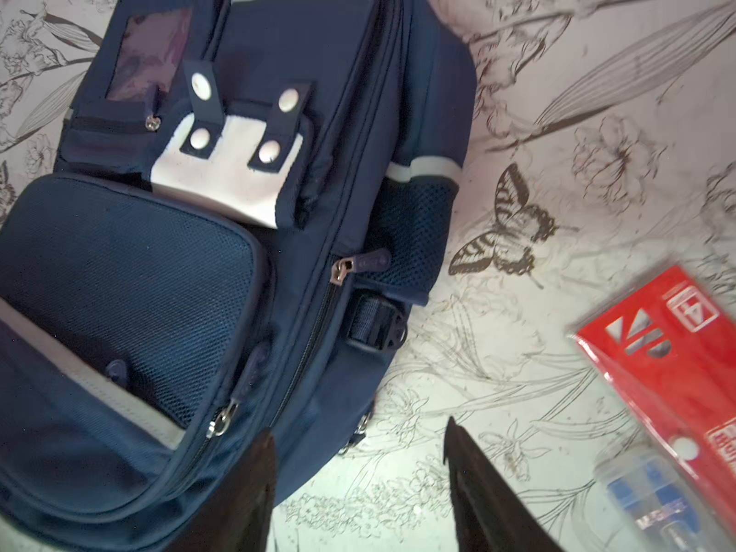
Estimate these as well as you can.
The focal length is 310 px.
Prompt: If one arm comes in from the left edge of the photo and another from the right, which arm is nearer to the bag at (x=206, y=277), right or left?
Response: Left.

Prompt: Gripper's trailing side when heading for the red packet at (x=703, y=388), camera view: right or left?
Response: Left.

